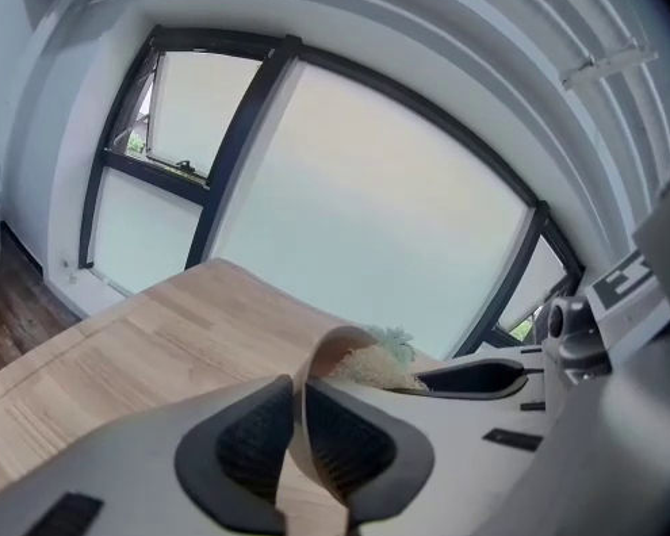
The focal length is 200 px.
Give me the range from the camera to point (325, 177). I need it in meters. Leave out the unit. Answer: 0.921
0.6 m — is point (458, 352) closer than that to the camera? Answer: no
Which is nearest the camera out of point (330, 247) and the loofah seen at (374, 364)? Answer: loofah seen at (374, 364)
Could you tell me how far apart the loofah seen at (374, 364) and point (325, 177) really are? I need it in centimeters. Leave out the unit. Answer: 92.8
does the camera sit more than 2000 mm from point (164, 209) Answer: no
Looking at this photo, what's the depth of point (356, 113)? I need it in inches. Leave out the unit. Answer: 33.8
